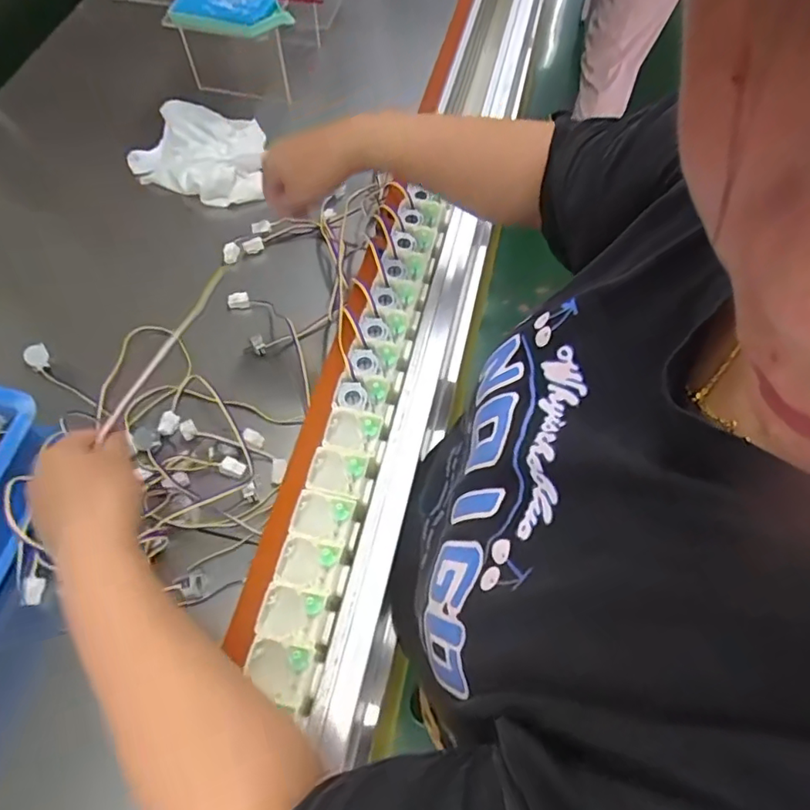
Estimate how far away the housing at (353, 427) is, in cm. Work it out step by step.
Opposite edges: (328, 423), (379, 436)
Actual size ≈ 4.4 cm
Apparent size = √((379 - 328)² + (436 - 423)²) = 53 px
Focal length ≈ 550 px
Distance from the camera = focal length × actual size / apparent size = 550 × 4.4 / 53 = 45.7 cm
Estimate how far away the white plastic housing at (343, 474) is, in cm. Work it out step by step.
Opposite edges: (310, 466), (369, 479)
Actual size ≈ 4.9 cm
Apparent size = √((369 - 310)² + (479 - 466)²) = 60 px
Distance from the camera = focal length × actual size / apparent size = 550 × 4.9 / 60 = 44.9 cm
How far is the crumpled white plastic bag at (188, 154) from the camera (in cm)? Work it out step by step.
Opposite edges: (128, 153), (263, 153)
Actual size ≈ 18.9 cm
Apparent size = 263 - 128 = 135 px
Distance from the camera = focal length × actual size / apparent size = 550 × 18.9 / 135 = 77.0 cm
